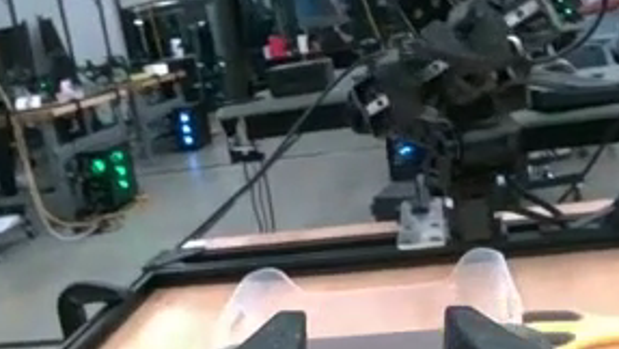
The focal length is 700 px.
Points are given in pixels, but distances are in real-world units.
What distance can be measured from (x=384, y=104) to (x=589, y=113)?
2.097 feet

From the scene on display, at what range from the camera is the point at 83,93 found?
4.552 meters

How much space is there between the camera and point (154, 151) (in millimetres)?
5646

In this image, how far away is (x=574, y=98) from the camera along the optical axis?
3.794 feet

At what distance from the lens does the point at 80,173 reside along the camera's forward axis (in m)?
4.629

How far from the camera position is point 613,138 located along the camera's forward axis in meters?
1.133

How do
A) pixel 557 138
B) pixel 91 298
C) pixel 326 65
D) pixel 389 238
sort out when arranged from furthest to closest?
pixel 326 65 → pixel 557 138 → pixel 389 238 → pixel 91 298

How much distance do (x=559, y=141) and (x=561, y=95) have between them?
0.289 ft

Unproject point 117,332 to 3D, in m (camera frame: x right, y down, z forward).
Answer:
(-0.188, 0.156, 0.676)

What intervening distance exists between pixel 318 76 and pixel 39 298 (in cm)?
267.8

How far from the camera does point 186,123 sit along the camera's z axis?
5357mm

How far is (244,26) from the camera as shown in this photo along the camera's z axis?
1353 mm

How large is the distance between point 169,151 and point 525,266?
17.080 feet

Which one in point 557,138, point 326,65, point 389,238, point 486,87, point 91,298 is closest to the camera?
point 486,87

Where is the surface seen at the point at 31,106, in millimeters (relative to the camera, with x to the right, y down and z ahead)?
(-1674, -406, 4204)

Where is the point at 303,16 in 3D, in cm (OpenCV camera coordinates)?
(-1.3, -29.8, 133.9)

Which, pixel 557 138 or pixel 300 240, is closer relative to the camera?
pixel 300 240

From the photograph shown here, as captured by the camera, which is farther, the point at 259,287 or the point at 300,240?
the point at 300,240

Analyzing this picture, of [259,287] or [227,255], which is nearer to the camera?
[259,287]

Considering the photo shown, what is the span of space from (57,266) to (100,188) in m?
0.866

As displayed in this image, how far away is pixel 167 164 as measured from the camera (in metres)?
5.482

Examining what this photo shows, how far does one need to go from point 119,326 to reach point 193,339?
0.099 metres

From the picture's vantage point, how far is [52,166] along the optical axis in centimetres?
454.3
